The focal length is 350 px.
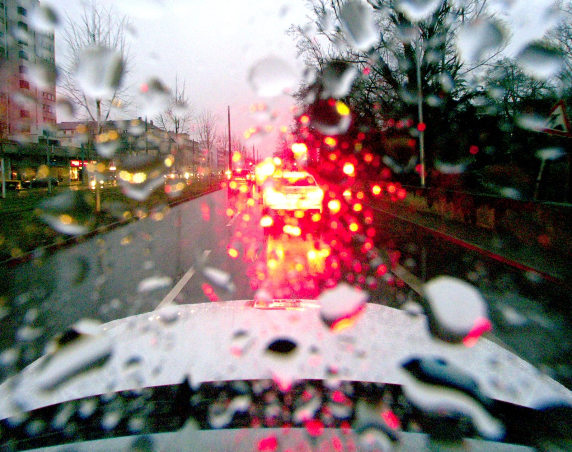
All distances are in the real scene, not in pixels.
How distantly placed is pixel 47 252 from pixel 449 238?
8.09 m

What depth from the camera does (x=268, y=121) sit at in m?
60.6

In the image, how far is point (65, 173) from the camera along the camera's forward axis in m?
61.1

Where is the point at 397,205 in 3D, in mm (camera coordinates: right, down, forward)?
(4243, -849, 13627)

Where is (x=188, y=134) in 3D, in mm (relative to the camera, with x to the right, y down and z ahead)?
(-6015, -5534, 20561)

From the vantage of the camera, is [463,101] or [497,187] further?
[463,101]

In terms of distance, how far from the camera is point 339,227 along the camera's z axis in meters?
9.58

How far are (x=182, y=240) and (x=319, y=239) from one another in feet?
12.9

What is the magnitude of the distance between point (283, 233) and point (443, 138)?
9.54 m

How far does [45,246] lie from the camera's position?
666 centimetres

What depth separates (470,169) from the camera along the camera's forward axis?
1296cm

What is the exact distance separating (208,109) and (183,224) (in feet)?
75.5

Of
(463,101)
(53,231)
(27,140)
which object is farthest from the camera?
(27,140)

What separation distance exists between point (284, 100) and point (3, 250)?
191 feet

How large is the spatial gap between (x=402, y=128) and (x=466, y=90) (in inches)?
151

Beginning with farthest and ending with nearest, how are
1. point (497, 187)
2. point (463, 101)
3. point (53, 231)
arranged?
point (463, 101), point (497, 187), point (53, 231)

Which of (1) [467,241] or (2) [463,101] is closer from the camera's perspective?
(1) [467,241]

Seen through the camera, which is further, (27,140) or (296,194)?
(27,140)

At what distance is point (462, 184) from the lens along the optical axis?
13.1 metres

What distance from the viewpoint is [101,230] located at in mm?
8500

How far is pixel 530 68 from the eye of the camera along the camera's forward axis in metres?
6.88

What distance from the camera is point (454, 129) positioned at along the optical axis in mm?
15300

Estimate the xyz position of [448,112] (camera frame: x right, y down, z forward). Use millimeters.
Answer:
(7049, -4864, 14908)
